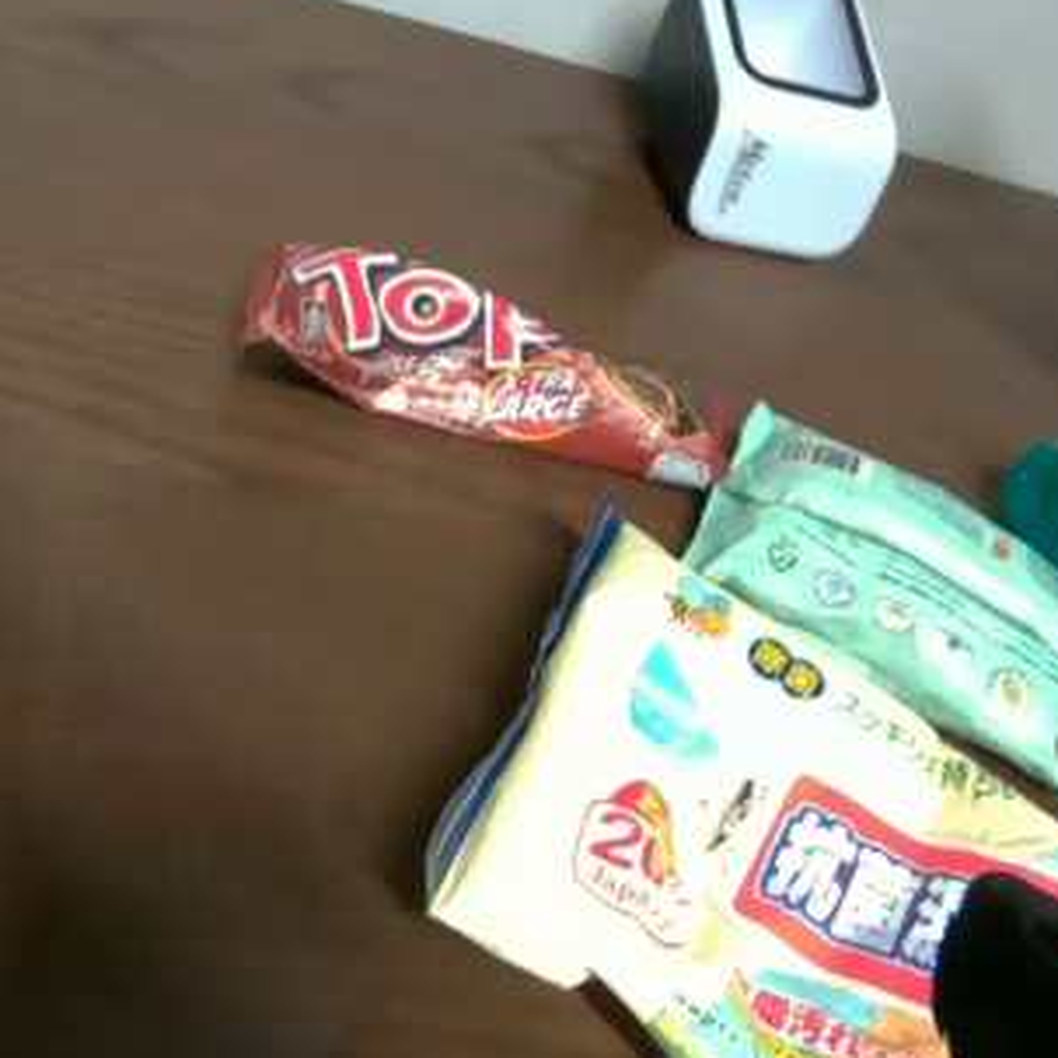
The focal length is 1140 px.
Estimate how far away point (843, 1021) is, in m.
0.23
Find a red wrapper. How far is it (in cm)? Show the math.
Position in the image: (420, 343)
Edge pixels: (252, 289), (723, 446)
Apparent span = √((723 - 252)² + (446 - 289)²) = 496 px
Actual span ≈ 15.6 cm
Depth = focal length · actual span / apparent span = 1140 · 15.6 / 496 = 35.9 cm
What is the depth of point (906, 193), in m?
0.60
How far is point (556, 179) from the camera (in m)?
0.49
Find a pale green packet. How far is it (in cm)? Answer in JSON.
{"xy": [839, 539], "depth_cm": 32.7}
